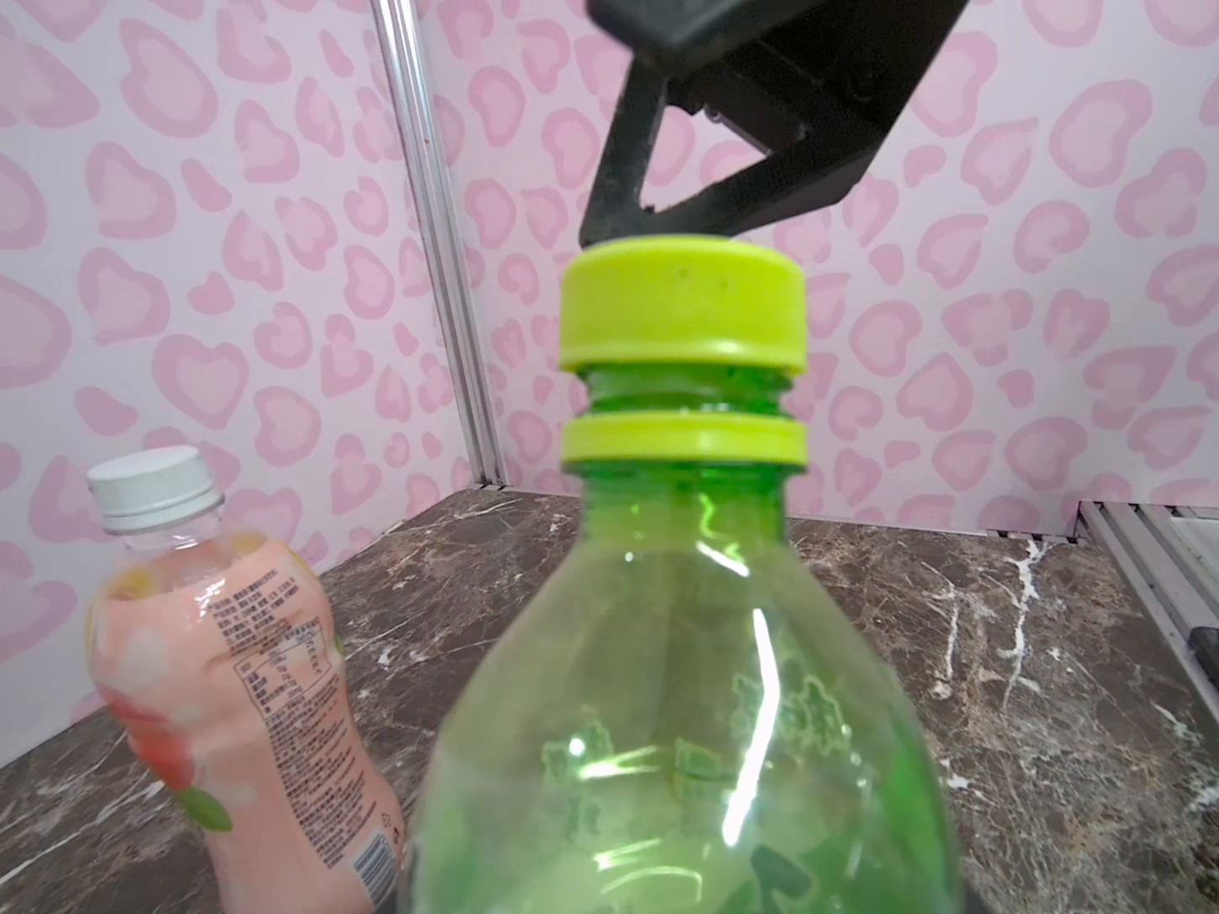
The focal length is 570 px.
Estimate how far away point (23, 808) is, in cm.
33.5
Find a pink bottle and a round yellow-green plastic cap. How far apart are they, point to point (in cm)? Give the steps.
Pink bottle: pixel (214, 651), depth: about 18.9 cm
Round yellow-green plastic cap: pixel (698, 300), depth: about 6.0 cm
Gap in the image plane: about 17.1 cm
Depth gap = 18.9 - 6.0 = 12.9 cm
Total distance = sqrt(gap in the image plane^2 + depth gap^2) = sqrt(17.1^2 + 12.9^2) = 21.4 cm
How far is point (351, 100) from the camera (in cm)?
60.5
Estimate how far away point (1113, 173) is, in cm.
48.5
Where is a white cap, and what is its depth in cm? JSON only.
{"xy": [153, 490], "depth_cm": 18.3}
